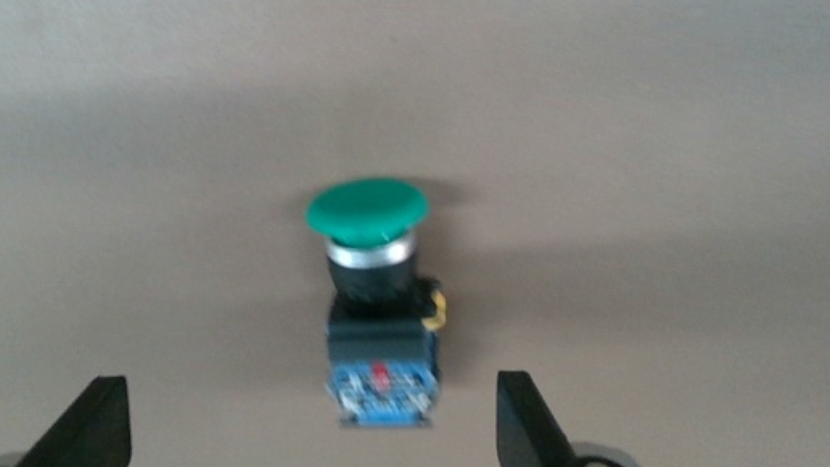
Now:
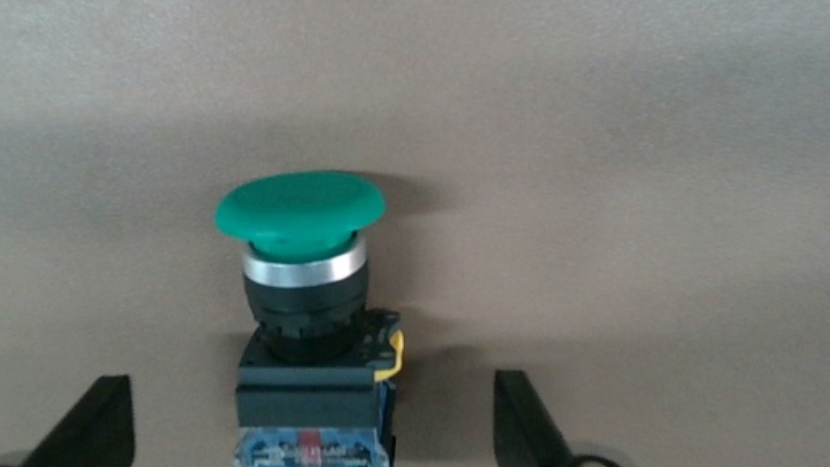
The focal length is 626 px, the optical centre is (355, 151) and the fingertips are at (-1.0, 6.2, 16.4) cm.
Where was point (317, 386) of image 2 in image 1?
[383, 334]
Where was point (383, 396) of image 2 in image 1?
[431, 341]
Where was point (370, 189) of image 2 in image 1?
[417, 193]
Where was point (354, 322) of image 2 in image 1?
[409, 289]
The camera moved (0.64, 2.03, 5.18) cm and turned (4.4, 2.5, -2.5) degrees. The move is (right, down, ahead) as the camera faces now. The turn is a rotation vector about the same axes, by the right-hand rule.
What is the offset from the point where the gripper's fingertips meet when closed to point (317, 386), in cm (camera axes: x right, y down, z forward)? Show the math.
Match in image 1: (383, 334)
Lens distortion: small
Corrected for the turn = (383, 334) rotated by (-4.4, -2.5, 2.5) degrees = (347, 388)
Disparity in x = 347 - 317 = 30 px
Pixels from centre = 347 - 355 = -8 px
Depth = (focal length * move right - pixels from centre * move ahead) / disparity = (626 * 0.64 - (-8) * 5.18) / 30 = (400.64 - (-41.44)) / 30 = 442.08 / 30 = 14.7 cm
Right of the camera = (x - centre x) * depth / focal length = (317 - 355) * 14.7 / 626 = -0.9 cm
Down from the camera = (y - centre y) * depth / focal length = (386 - 151) * 14.7 / 626 = 5.5 cm
From the fingertips = (right, down, depth) - fingertips = (-0.9, 5.5, 14.7) - (-1.0, 6.2, 16.4) = (0.1, -0.7, -1.7) cm
If I closed now, would that point be between the fingertips? yes
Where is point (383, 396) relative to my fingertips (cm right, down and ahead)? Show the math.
Match in image 1: (431, 341)
Lens distortion: small, but the parallax is too slight for a reliable depth
Depth by eye: about 15.0 cm
Right of the camera = (x - centre x) * depth / focal length = (383 - 355) * 15.0 / 626 = 0.7 cm
Down from the camera = (y - centre y) * depth / focal length = (396 - 151) * 15.0 / 626 = 5.9 cm
From the fingertips = (right, down, depth) - fingertips = (0.7, 5.9, 15.0) - (-1.0, 6.2, 16.4) = (1.7, -0.3, -1.4) cm
If I closed now, would that point be between the fingertips? yes
